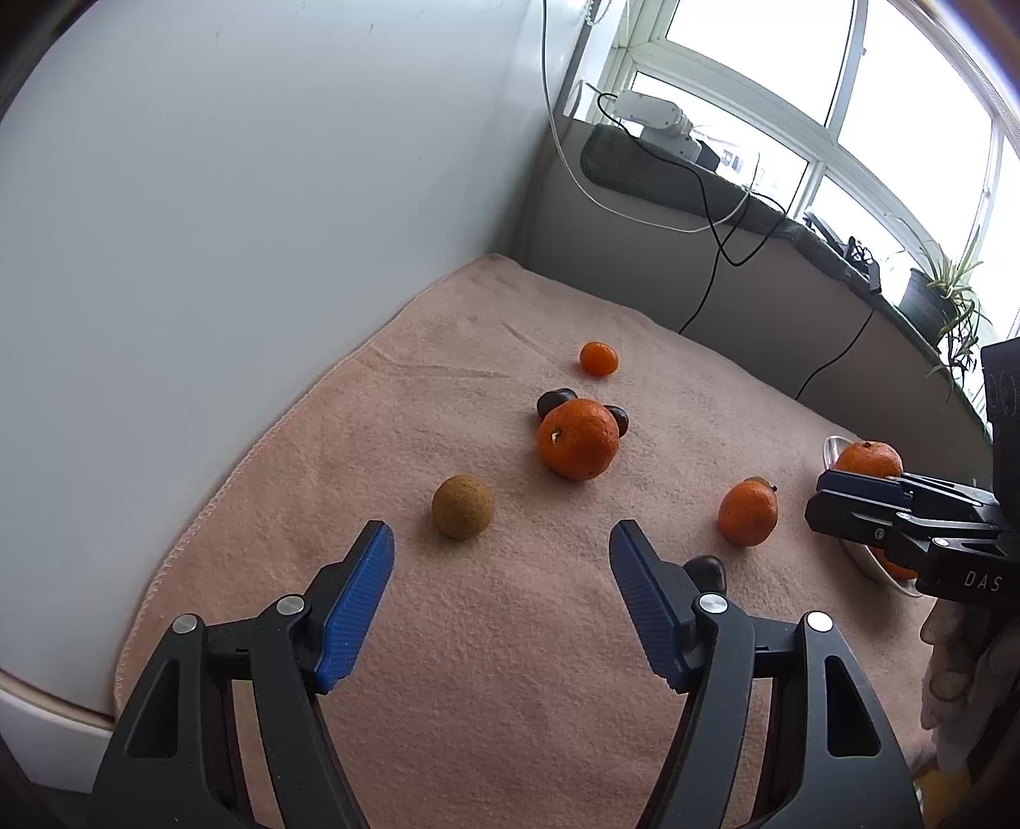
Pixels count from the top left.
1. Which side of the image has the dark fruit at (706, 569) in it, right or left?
Right
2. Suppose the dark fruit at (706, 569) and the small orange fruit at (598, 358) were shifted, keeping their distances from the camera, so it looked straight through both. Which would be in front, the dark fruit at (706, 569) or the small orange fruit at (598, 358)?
The dark fruit
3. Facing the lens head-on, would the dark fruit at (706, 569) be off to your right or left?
Left
